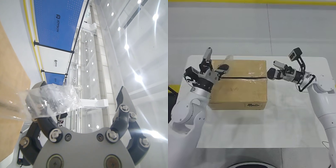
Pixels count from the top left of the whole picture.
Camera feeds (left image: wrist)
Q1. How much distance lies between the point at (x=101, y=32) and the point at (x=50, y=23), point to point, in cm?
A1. 730.1 cm

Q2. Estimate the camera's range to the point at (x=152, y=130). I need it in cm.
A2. 347.0 cm

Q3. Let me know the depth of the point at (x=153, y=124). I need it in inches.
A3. 137.3 in

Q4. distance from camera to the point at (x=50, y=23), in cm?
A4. 165.3 cm

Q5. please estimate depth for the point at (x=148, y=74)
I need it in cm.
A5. 386.6 cm

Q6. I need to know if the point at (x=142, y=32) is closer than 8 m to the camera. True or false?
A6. True

